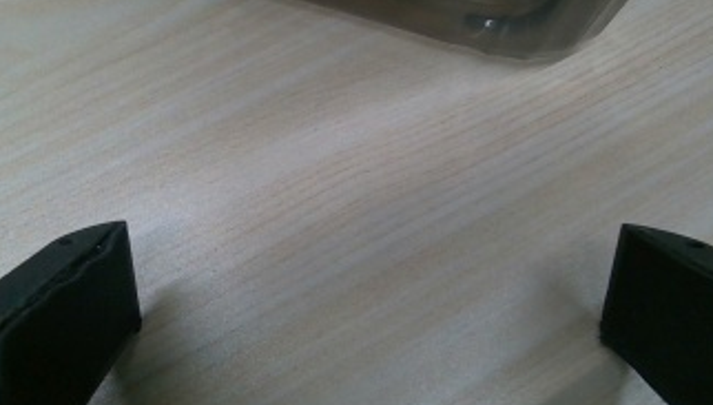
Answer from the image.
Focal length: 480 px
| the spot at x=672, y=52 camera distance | 142 mm. |
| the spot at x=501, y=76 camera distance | 135 mm. |
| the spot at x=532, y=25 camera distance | 139 mm. |
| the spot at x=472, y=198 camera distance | 117 mm. |
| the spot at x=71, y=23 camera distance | 135 mm. |
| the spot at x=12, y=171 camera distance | 114 mm. |
